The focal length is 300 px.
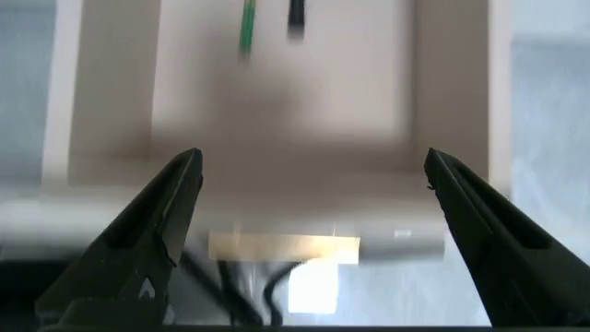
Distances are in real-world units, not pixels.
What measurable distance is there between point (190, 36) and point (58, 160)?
223 millimetres

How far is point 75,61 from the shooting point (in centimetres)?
23.8

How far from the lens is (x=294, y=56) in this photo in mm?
395

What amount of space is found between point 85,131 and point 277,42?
0.25 m

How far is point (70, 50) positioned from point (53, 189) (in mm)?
111

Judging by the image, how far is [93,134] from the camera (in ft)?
0.87

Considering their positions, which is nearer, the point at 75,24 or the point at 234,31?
the point at 75,24

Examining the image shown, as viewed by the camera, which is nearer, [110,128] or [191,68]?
[110,128]

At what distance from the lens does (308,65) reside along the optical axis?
0.39 m

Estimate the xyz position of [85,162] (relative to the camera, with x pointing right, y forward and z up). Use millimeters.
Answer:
(-177, 254, 4)

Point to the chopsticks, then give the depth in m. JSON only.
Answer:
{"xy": [246, 26], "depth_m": 0.390}

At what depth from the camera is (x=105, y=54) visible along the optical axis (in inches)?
10.86

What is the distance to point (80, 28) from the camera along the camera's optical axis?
240 mm

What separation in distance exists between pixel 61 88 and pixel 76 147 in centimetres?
4.7

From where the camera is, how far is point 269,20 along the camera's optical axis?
0.39 metres

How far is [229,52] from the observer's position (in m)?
0.39

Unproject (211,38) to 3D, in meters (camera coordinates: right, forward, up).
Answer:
(-0.105, 0.385, 0.165)
